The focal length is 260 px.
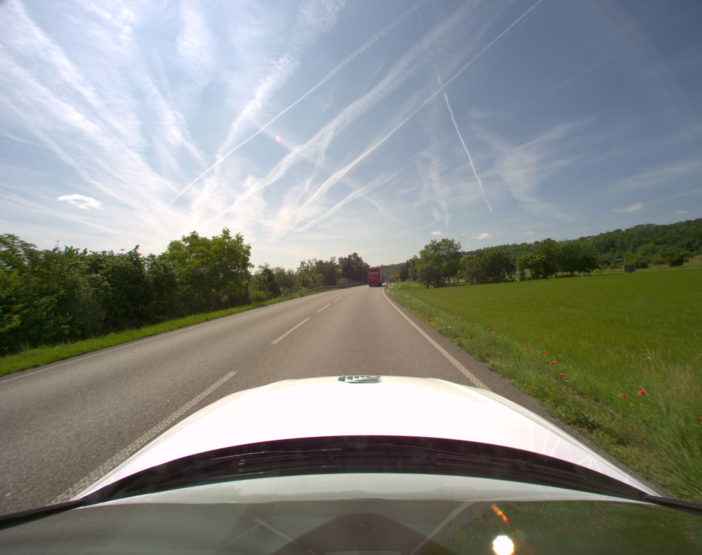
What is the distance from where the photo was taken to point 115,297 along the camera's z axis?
1059 cm

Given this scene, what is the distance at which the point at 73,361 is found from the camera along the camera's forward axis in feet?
17.6

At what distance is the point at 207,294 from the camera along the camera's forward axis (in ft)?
53.8

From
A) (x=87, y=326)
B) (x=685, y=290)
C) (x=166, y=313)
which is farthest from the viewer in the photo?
(x=685, y=290)

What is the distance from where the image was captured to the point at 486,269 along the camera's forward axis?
65730 mm

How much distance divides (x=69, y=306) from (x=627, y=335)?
62.7 feet

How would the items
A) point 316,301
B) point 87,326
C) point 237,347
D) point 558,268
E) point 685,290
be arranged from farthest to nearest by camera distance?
point 558,268, point 685,290, point 316,301, point 87,326, point 237,347

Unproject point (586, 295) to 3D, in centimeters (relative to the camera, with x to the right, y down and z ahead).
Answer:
(1902, 156, 2165)

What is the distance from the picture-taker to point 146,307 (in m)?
11.1

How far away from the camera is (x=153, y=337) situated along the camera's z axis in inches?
301

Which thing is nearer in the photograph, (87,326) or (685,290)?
(87,326)

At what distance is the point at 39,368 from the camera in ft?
16.2

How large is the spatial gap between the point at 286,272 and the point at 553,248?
216 feet

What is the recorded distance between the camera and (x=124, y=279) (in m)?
11.3

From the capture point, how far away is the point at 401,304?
582 inches

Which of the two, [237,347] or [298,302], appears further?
[298,302]

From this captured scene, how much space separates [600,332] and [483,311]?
25.9 ft

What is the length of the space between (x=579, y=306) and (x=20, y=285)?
2557cm

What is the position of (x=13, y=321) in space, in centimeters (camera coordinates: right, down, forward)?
(-896, 119, 687)

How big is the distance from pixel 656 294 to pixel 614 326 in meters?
14.4

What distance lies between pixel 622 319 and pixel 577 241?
69158 mm

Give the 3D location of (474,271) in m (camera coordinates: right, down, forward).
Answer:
(30.31, -1.08, 67.36)
